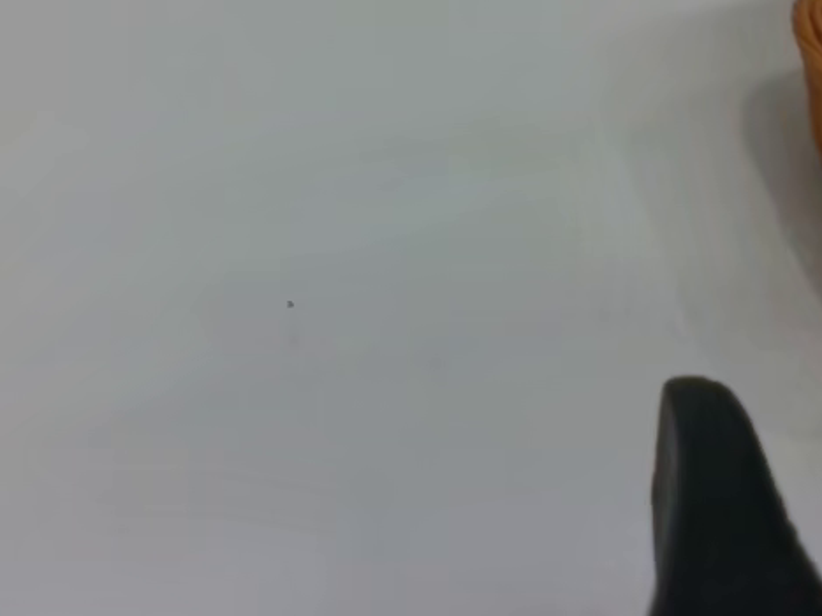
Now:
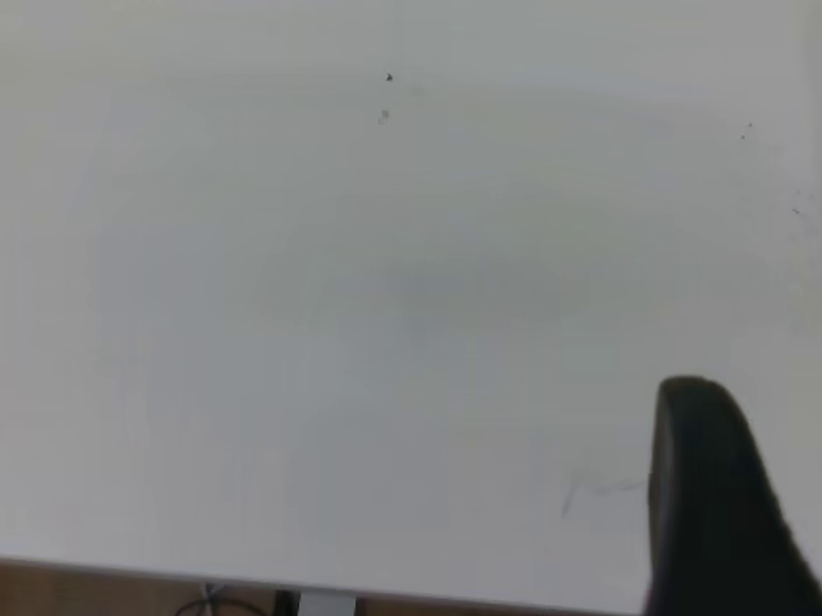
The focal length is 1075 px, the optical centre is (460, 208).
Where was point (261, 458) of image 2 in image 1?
out of view
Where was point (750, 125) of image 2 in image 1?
[610, 256]
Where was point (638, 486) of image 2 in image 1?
[607, 614]
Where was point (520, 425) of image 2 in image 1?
[493, 591]
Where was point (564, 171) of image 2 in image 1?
[466, 345]
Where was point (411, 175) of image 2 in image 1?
[335, 389]
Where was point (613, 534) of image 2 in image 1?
out of view
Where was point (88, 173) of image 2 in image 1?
[47, 477]
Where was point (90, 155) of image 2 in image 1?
[44, 460]
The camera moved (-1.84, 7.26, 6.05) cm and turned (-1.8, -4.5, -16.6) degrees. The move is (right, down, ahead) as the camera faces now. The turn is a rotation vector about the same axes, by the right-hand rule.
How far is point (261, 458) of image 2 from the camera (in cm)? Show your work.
In image 1: out of view, so can't triangulate
Depth ≈ 42.3 cm
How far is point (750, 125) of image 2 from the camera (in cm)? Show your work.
In image 1: (610, 256)
Lens distortion: small
With the camera's turn undone = (610, 256) rotated by (1.8, 4.5, 16.6) degrees = (680, 277)
Disparity in y = 277 − 125 = 152 px
Pixels from centre = 277 − 208 = 69 px
Depth = (focal length × move down − pixels from centre × move ahead) ÷ disparity = (1075 × 7.26 − 69 × 6.05) ÷ 152 = (7804.5 − 417.45) ÷ 152 = 7387.05 ÷ 152 = 48.6 cm
